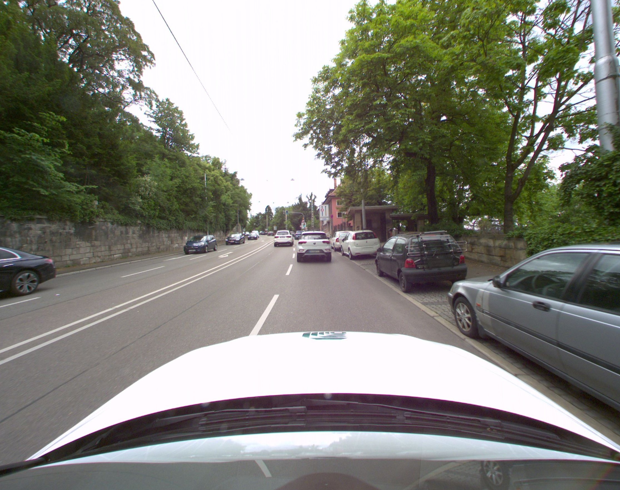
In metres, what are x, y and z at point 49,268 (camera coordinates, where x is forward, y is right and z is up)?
(8.76, -8.06, -0.69)

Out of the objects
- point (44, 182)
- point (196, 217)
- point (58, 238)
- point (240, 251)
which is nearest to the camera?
point (44, 182)

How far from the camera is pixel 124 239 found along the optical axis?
18.0m

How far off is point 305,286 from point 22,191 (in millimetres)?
12649

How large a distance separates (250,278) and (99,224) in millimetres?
12183

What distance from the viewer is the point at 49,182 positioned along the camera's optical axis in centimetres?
1249

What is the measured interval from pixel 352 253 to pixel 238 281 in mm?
6789

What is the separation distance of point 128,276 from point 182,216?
16.7m

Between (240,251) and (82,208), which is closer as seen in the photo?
(82,208)

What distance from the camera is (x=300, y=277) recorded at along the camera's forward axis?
30.3 ft

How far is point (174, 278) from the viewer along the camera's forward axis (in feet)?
32.9

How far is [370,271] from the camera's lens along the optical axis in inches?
397

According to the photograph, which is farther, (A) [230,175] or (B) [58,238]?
(A) [230,175]

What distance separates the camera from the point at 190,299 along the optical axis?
258 inches

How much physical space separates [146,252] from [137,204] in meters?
3.79

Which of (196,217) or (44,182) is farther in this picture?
(196,217)

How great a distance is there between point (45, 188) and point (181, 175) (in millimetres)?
14476

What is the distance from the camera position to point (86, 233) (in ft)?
48.8

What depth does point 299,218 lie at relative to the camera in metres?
74.7

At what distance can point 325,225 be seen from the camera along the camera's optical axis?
167 feet

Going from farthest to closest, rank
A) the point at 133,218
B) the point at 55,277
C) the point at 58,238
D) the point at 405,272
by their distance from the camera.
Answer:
the point at 133,218, the point at 58,238, the point at 55,277, the point at 405,272

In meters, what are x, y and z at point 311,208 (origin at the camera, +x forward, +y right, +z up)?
(76.67, 0.50, 10.48)

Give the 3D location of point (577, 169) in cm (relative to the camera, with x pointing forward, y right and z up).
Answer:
(559, 587, 163)
